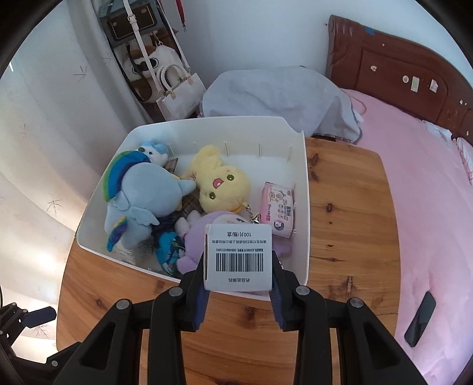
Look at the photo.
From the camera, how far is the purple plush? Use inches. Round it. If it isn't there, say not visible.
Around 8 inches

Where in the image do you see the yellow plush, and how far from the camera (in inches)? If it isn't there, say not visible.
(222,181), 9 inches

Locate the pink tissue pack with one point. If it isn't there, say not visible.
(278,209)

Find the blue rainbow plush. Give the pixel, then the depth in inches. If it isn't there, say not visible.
(145,189), 8 inches

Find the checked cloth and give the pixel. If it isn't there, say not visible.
not visible

